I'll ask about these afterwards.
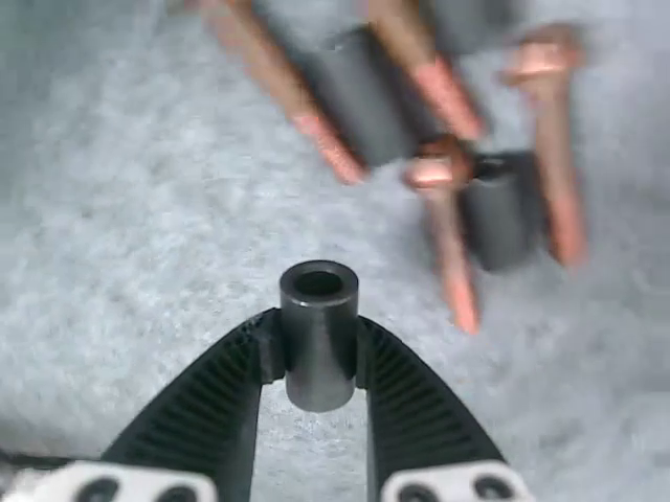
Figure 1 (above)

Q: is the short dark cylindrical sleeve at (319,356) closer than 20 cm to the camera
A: yes
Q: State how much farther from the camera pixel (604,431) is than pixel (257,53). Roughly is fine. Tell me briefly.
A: Around 8 cm deeper.
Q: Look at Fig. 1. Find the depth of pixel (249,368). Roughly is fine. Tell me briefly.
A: About 11 cm from the camera.
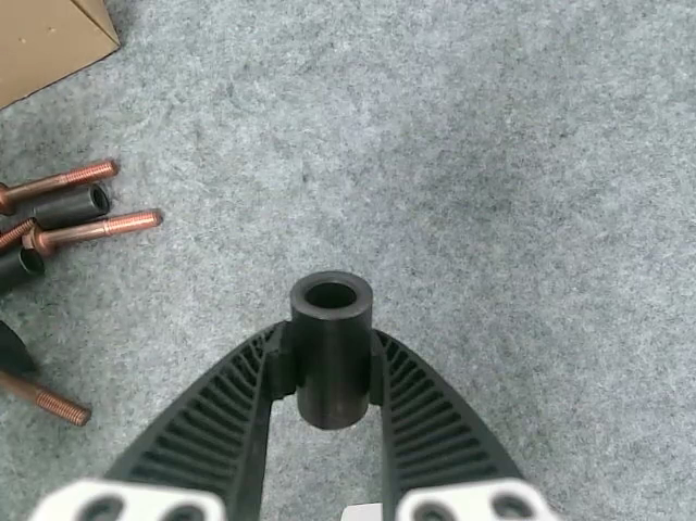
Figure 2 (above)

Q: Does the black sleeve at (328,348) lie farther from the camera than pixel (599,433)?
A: no
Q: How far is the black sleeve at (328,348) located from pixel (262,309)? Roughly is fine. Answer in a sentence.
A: I get 16 cm.
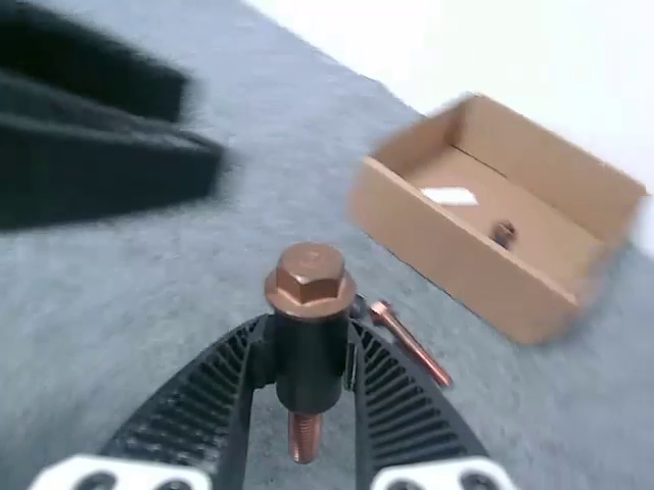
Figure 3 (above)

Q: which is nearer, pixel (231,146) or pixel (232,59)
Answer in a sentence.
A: Pixel (231,146) is closer.
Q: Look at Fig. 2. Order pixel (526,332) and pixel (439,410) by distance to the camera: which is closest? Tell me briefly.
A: Pixel (439,410).
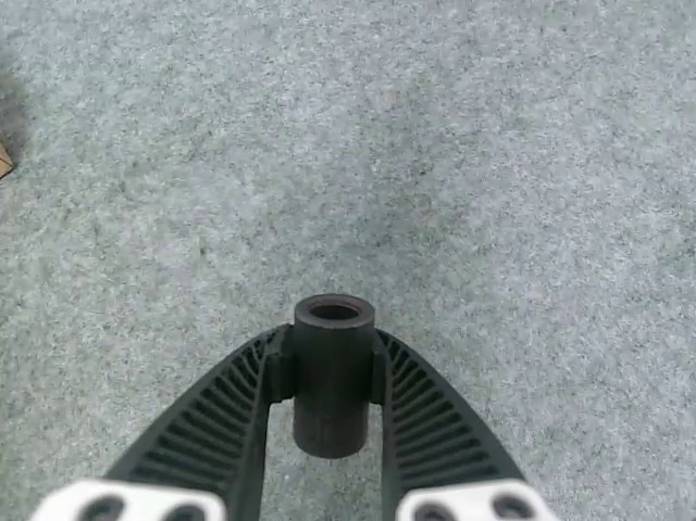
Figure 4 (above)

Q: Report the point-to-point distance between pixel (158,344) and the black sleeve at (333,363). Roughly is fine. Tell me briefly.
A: About 19 cm.
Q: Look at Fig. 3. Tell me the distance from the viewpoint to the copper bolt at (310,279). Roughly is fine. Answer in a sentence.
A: It's about 10 cm away.
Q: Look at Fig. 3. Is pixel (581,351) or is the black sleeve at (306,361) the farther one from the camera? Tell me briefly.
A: Pixel (581,351), by depth.
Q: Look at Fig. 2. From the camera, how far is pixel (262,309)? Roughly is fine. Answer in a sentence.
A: It's about 27 cm away.
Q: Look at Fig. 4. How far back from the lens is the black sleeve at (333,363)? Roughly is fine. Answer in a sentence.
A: Its depth is about 12 cm.
